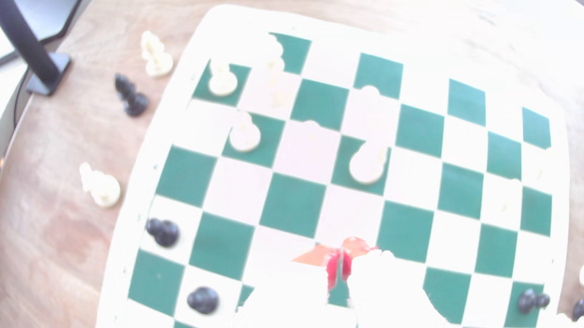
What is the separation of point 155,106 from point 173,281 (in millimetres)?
131

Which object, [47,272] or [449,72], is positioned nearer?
[47,272]

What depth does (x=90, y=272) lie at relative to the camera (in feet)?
0.713

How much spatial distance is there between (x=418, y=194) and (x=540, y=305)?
0.418 feet

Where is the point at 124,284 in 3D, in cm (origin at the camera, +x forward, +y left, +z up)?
(21.5, 12.3, -7.6)

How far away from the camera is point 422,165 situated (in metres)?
0.251

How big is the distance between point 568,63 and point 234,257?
389 millimetres

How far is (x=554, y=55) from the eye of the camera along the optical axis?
0.301 m

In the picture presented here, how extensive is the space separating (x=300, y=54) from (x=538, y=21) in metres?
0.291

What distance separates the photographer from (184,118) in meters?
0.257

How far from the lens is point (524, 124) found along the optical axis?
0.877 ft

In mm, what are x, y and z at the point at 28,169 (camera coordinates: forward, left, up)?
(239, 247, 2)

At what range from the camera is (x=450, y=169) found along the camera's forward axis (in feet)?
0.823

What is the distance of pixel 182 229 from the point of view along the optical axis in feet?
0.755

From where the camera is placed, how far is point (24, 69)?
0.273 m

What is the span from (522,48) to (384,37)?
15.4 cm

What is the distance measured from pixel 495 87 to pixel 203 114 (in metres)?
0.239

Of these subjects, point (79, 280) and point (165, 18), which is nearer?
point (79, 280)

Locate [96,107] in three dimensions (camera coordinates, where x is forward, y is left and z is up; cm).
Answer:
(25.9, 17.3, 5.3)

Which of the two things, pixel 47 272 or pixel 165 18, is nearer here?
pixel 47 272

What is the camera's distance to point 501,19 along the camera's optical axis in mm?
310
